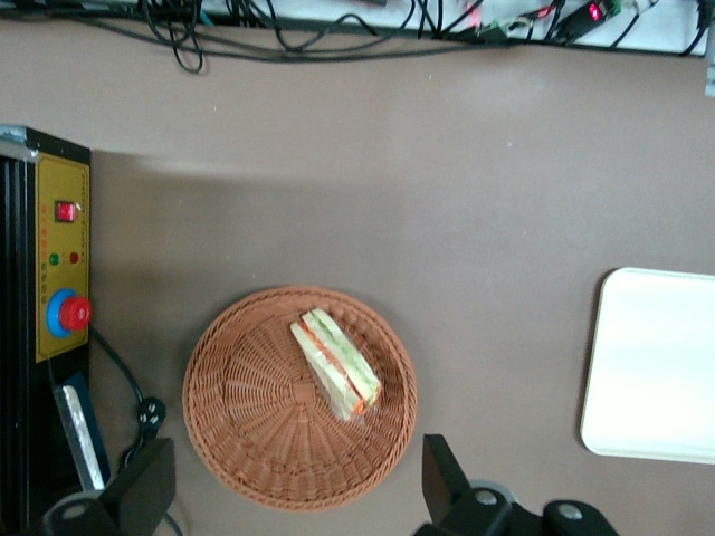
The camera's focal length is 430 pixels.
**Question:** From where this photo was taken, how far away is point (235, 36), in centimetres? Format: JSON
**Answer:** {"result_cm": 56.7}

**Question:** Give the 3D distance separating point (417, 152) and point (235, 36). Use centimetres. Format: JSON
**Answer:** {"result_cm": 28.4}

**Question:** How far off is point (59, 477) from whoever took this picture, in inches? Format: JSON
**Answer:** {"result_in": 20.5}

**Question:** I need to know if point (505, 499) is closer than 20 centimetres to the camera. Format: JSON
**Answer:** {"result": true}

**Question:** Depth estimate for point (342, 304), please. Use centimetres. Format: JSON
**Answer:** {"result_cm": 55.3}

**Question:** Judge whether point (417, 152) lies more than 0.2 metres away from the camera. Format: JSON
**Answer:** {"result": true}

